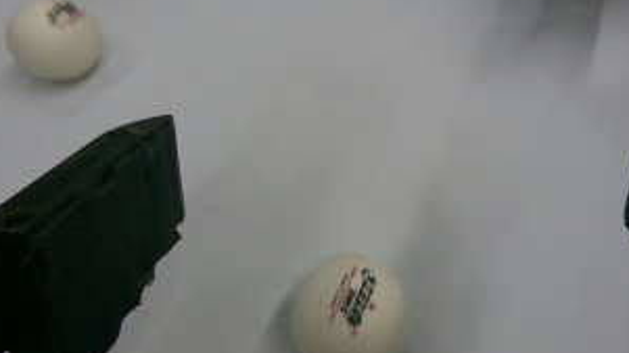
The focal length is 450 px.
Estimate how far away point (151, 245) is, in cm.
7.8
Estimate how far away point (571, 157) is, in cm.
22.6
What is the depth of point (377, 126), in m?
0.23
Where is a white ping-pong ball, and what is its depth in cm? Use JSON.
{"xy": [350, 320], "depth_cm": 13.6}
